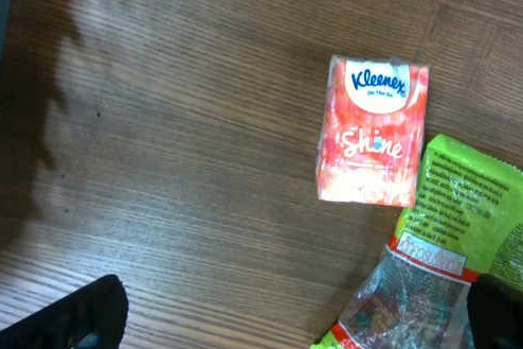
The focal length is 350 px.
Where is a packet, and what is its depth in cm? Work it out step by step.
Location: (377, 89)
Endpoints: (364, 201), (378, 61)
Apparent span = sqrt((378 - 364)^2 + (201 - 61)^2) = 141 px
Real span ≈ 7.2 cm
Depth = focal length * real span / apparent span = 350 * 7.2 / 141 = 17.9 cm
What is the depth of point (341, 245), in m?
0.22
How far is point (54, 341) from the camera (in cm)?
6.9
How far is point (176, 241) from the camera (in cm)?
22.1
